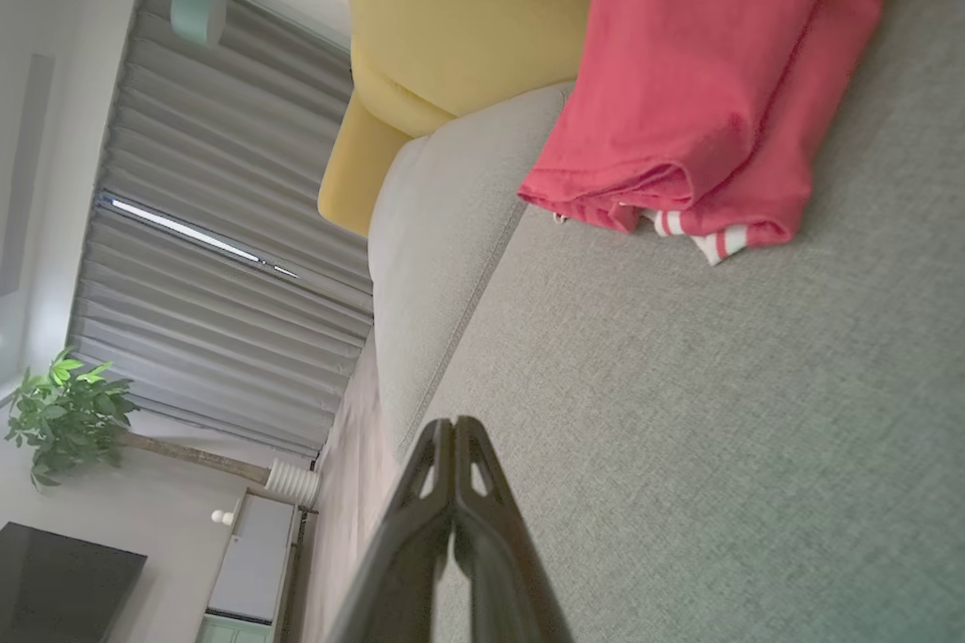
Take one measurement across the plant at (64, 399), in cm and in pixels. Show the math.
Physical size ≈ 65.0 cm
Edge pixels: (53, 361), (85, 463)
Size in the image = √((85 - 53)² + (463 - 361)²) = 107 px
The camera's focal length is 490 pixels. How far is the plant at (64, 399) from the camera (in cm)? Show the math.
Distance = focal length × physical size / size in the image = 490 × 65.0 / 107 = 297.7 cm
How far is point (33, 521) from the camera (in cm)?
260.3
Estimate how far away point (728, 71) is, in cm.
16.8
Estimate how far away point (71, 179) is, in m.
3.044
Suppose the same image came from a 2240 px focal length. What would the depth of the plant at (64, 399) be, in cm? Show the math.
Distance = focal length × physical size / size in the image = 2240 × 65.0 / 107 = 1360.7 cm
